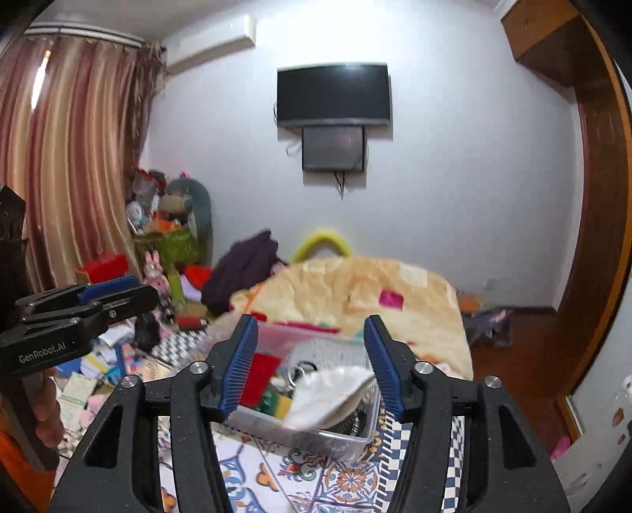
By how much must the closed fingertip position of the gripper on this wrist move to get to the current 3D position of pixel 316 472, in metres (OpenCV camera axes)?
(0.008, 0.204, 0.073)

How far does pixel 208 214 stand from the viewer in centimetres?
170.7

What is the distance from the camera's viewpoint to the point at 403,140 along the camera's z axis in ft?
4.33

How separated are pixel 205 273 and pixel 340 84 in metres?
1.37

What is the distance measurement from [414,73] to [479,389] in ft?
5.80

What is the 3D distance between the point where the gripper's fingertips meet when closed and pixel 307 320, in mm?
635

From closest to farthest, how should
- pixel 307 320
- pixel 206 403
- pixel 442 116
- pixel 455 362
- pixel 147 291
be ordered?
pixel 206 403 → pixel 147 291 → pixel 455 362 → pixel 307 320 → pixel 442 116

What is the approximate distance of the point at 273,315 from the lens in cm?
75.1

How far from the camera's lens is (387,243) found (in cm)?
157.6

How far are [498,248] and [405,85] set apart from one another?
4.237 ft

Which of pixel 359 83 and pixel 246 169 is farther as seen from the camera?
pixel 246 169

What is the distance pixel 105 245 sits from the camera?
1.35 metres

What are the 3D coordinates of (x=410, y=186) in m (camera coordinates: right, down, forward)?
(0.648, -0.480, 1.411)

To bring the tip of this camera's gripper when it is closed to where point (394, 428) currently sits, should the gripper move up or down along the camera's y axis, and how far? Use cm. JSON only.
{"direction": "down", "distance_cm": 18.2}

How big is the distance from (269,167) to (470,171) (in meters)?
1.36

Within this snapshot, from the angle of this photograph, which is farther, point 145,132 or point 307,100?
point 145,132

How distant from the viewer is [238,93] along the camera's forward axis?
1.44m

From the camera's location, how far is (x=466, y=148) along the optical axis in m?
1.21

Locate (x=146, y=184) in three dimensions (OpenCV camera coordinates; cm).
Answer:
(-134.7, -64.2, 162.9)

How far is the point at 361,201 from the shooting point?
1527mm

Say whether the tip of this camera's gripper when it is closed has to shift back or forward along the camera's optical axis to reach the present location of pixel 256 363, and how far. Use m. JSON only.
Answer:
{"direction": "forward", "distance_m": 0.150}

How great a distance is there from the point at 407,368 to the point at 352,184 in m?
1.54

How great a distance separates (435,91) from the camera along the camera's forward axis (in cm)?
113.3

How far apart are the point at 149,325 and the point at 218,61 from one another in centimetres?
195.2

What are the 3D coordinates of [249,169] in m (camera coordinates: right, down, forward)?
(-0.424, -0.664, 1.627)

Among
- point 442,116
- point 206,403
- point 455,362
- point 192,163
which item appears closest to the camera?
point 206,403
